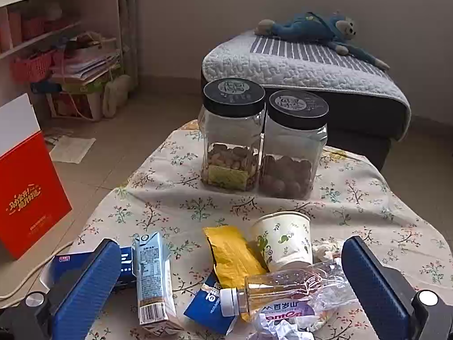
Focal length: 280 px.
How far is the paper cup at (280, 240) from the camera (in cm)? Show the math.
Real size: about 7.1 cm
Endpoints: (256, 244), (310, 237)
Size in pixels = sqrt((310 - 256)^2 + (244 - 237)^2) = 54 px
Distance from the camera = focal length * real size / size in pixels = 280 * 7.1 / 54 = 36.8 cm
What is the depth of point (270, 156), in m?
0.42
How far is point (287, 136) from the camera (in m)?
0.39
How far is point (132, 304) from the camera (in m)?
0.29
